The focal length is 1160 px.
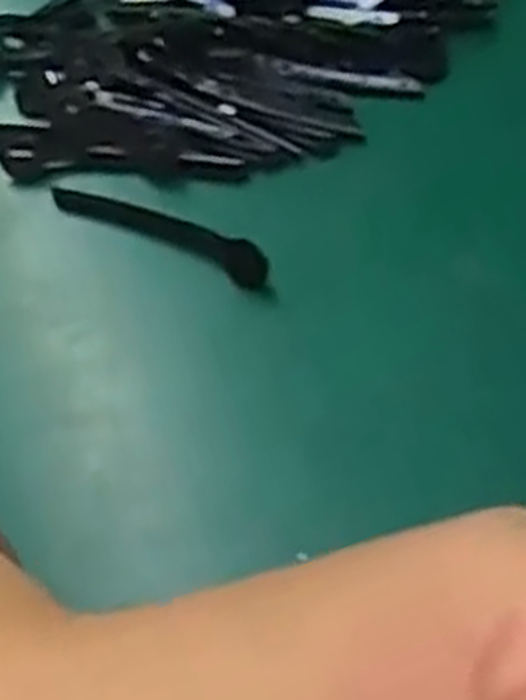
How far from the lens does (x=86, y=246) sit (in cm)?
34.3

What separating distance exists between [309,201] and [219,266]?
0.122 ft

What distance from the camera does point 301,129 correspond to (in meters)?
0.35

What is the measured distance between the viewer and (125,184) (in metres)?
0.35

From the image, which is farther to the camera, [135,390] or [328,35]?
[328,35]

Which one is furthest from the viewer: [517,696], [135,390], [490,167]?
[490,167]

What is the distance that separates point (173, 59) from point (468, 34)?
0.307 ft

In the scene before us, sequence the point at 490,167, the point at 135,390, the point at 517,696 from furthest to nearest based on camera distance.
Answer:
the point at 490,167 > the point at 135,390 > the point at 517,696

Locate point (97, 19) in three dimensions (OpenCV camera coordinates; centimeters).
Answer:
(-5.3, -10.6, 38.2)

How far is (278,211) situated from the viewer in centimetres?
34.4

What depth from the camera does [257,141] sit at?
353 millimetres

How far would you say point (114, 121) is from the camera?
1.176 ft

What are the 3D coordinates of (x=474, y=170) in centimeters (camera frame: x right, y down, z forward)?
(6.3, -5.3, 34.7)

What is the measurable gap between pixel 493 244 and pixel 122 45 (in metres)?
0.13

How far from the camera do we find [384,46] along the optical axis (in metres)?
0.37

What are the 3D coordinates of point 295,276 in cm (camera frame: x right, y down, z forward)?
(0.9, -2.1, 33.3)

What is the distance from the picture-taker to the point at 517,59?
0.37m

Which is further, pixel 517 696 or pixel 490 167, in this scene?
pixel 490 167

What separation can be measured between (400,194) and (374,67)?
0.05m

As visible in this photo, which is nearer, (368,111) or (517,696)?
(517,696)

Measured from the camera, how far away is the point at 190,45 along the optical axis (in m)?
0.36

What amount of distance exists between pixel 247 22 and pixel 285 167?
54 millimetres

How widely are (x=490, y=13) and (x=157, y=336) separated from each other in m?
0.15
